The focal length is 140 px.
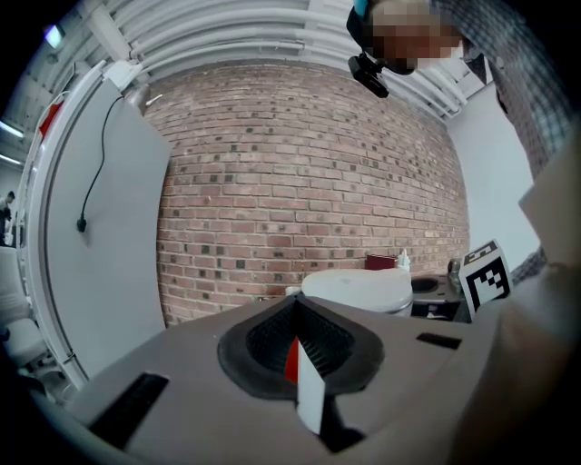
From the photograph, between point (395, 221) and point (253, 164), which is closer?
point (253, 164)

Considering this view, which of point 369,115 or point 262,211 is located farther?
point 369,115

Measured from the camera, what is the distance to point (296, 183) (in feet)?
2.12

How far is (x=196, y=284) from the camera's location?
573 millimetres

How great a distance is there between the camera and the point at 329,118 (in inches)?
27.03

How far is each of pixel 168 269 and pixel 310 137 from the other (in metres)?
1.03

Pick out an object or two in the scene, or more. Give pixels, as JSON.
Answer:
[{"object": "kettle", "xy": [359, 291]}]

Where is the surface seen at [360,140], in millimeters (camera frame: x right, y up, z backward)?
(425, 559, -704)

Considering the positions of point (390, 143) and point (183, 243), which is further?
point (390, 143)

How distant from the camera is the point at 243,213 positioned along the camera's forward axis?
61.4 centimetres

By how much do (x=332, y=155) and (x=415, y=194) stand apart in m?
0.65

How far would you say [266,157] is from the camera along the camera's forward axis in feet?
2.08

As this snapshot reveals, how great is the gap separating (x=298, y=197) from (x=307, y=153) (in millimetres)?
248

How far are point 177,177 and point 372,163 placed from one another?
1.11 metres

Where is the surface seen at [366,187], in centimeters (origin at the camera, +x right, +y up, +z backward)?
(41.4, 24.1, -69.1)

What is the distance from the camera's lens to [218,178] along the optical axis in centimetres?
60.6

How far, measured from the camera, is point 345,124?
2.288 feet

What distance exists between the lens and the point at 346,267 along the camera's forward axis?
66.0 centimetres
